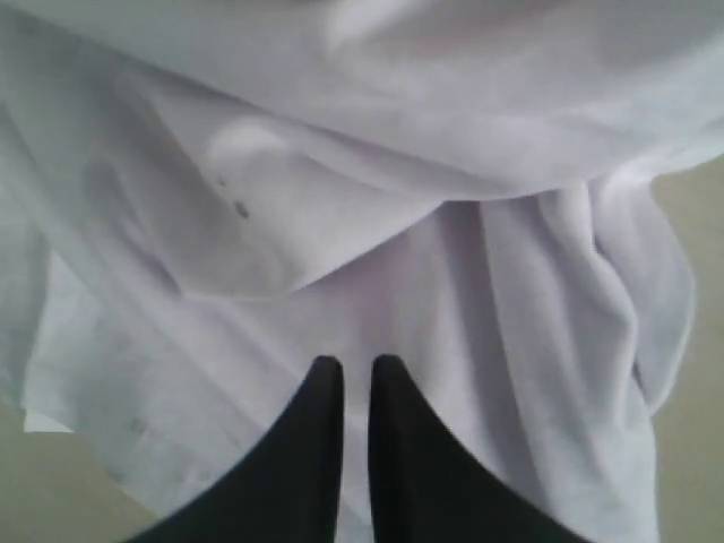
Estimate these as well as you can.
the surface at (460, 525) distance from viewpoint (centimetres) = 6
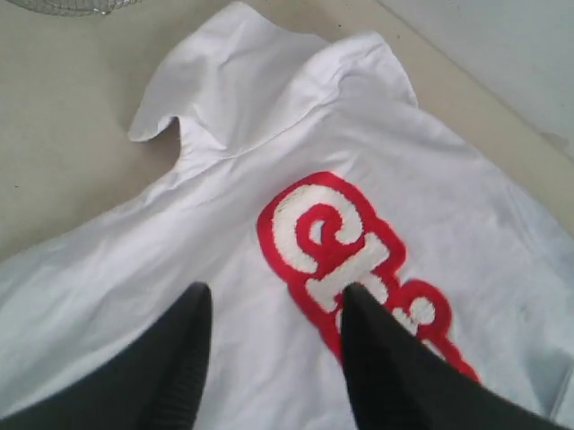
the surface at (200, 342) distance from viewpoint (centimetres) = 10
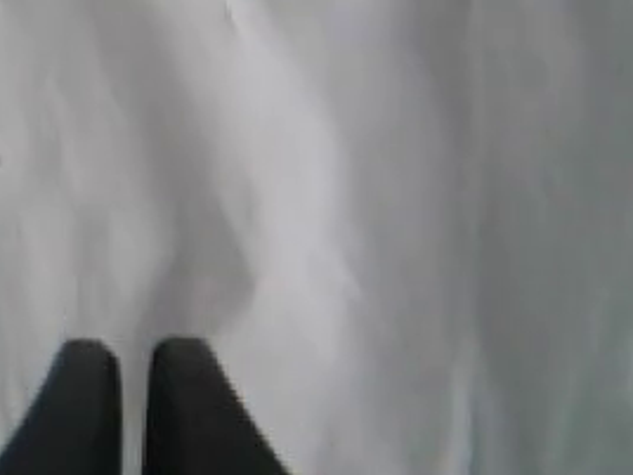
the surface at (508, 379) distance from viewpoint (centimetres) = 24
